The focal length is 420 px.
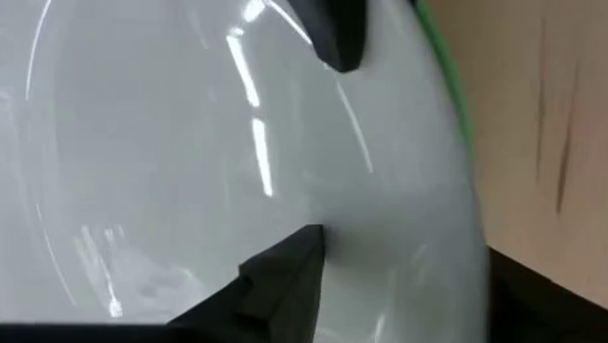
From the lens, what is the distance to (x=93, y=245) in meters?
0.158

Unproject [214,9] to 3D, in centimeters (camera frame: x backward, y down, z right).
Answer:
(-10.7, -4.1, -2.3)

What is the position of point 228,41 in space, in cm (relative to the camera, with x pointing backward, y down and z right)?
(-10.7, -3.3, -1.9)

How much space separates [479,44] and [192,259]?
0.131 meters

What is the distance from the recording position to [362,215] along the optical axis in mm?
93

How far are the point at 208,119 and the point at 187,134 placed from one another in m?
0.010

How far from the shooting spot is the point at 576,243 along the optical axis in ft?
0.540

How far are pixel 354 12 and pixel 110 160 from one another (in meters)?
0.108

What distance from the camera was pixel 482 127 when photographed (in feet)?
0.539

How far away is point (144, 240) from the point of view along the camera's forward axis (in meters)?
0.145

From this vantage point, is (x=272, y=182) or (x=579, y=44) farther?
(x=579, y=44)

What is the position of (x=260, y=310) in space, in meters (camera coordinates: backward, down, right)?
(-0.063, 0.021, -0.006)

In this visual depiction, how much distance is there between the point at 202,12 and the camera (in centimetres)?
11.0

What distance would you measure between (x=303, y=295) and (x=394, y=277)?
2.2 cm

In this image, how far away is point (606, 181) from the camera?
156mm

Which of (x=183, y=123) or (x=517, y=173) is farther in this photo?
(x=517, y=173)

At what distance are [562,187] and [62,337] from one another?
176 mm

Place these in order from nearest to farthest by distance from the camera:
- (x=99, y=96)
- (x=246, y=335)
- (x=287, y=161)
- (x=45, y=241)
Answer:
1. (x=246, y=335)
2. (x=287, y=161)
3. (x=99, y=96)
4. (x=45, y=241)

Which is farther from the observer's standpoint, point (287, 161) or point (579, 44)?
point (579, 44)

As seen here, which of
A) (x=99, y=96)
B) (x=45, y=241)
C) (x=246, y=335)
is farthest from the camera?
(x=45, y=241)

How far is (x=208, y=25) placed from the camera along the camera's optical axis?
0.360 feet

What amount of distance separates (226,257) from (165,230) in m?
0.025

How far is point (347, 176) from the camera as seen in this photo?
9.2 centimetres
